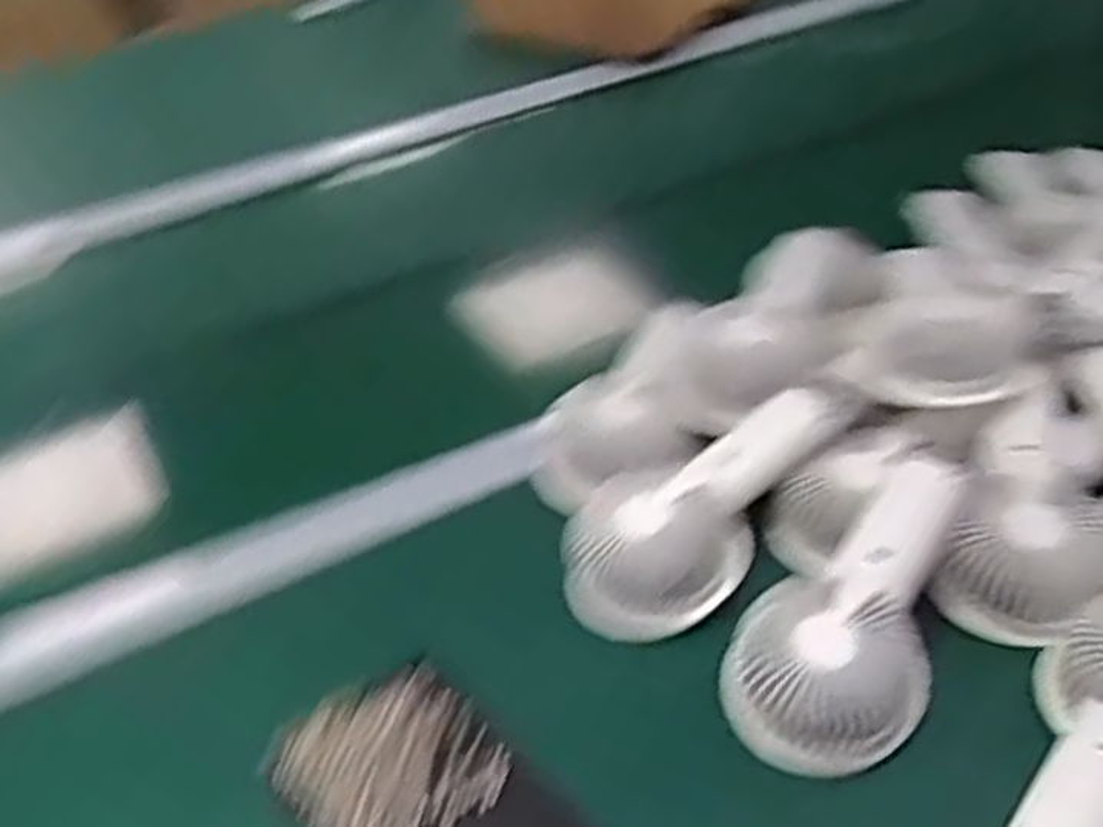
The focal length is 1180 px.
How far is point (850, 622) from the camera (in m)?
0.555
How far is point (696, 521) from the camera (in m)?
0.617
